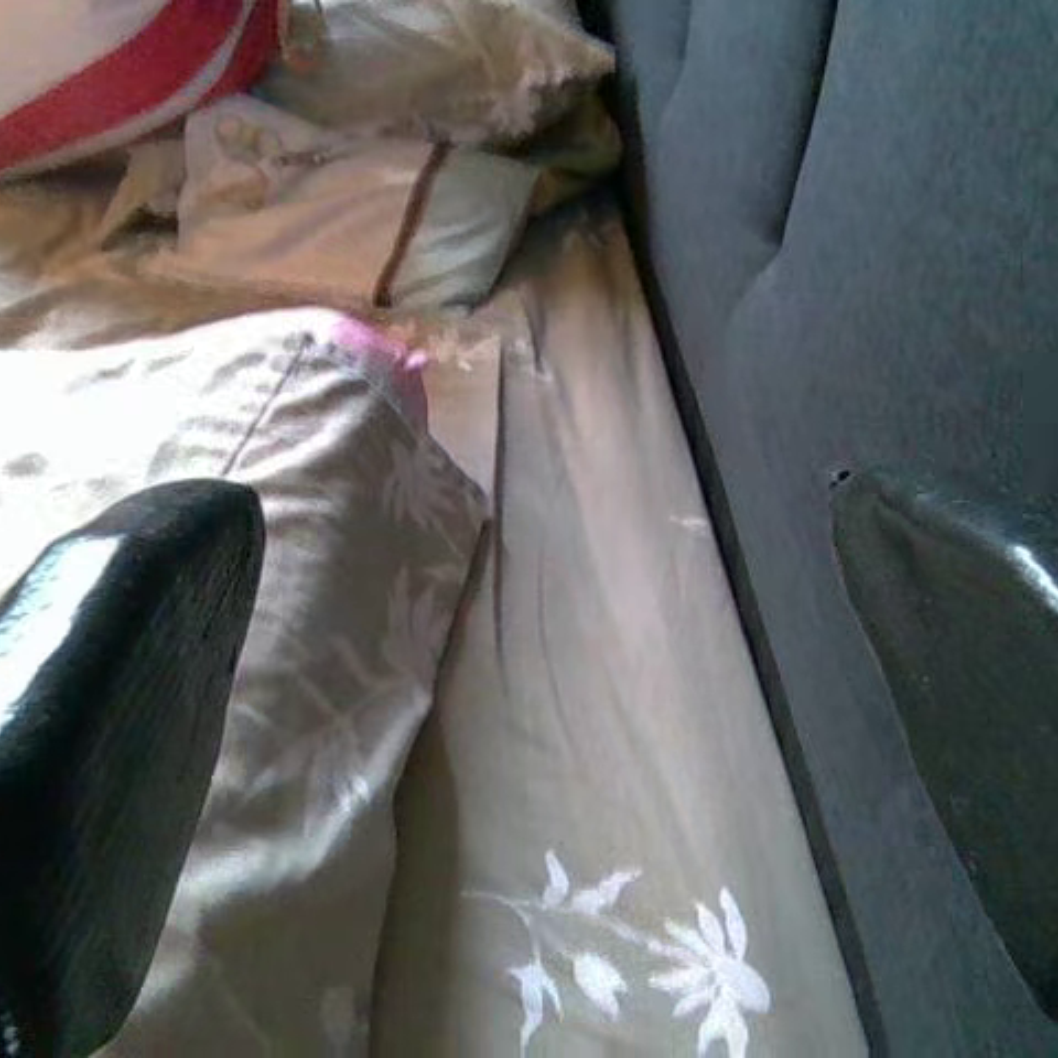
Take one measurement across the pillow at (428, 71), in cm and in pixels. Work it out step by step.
True size: about 26.8 cm
Edge pixels: (272, 71), (609, 71)
Apparent size = 609 - 272 = 337 px
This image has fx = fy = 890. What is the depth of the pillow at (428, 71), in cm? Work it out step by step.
Depth = focal length * true size / apparent size = 890 * 26.8 / 337 = 70.8 cm
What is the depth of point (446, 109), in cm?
72.8
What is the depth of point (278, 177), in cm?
72.5
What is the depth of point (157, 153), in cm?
74.0
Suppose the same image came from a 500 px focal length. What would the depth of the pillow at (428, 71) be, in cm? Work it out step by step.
Depth = focal length * true size / apparent size = 500 * 26.8 / 337 = 39.8 cm
